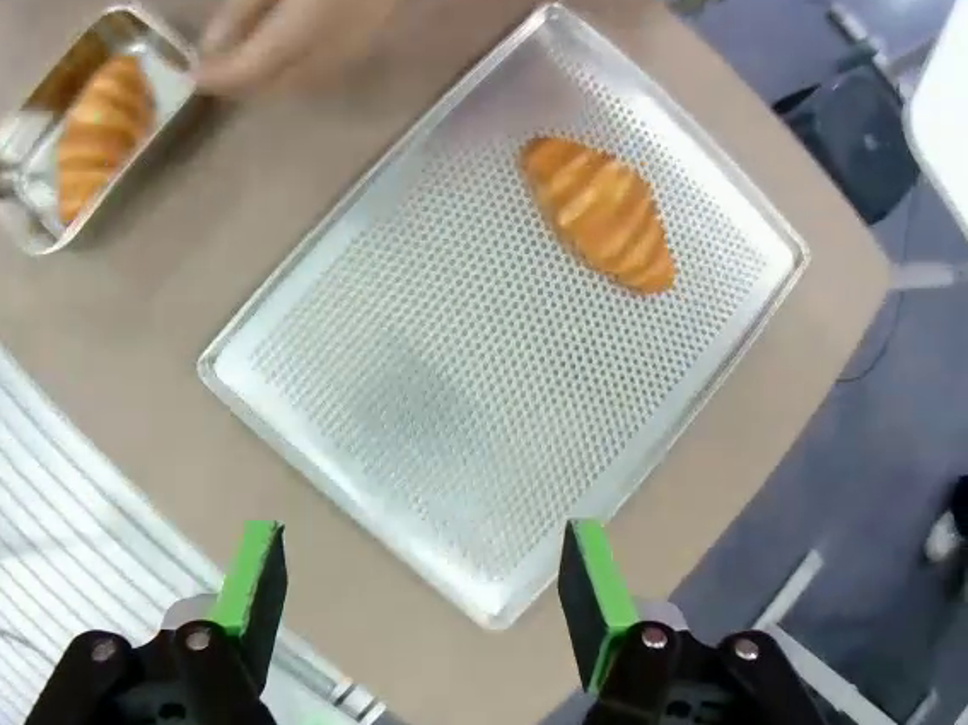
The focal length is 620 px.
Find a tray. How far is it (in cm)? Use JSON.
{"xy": [439, 374], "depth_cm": 45.3}
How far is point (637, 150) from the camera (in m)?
0.455
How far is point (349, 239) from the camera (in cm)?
44.7
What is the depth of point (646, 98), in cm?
45.3
